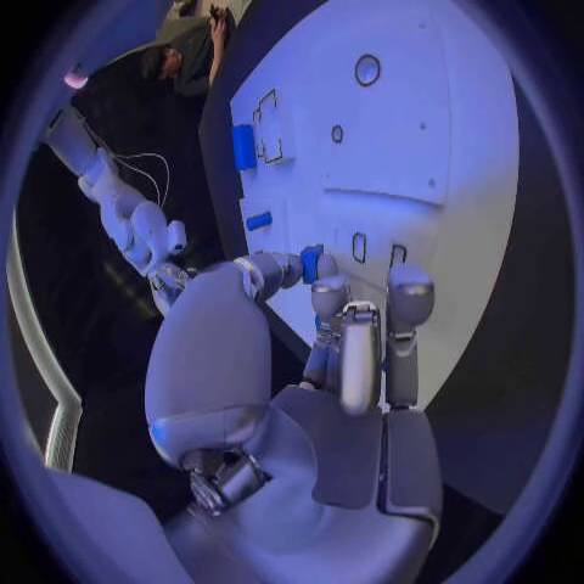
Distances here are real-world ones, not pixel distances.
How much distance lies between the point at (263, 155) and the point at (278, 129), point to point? 4.8 cm
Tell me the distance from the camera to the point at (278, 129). 15.3 cm
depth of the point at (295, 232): 22.5 cm
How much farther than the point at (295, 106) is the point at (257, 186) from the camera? 12.4 cm
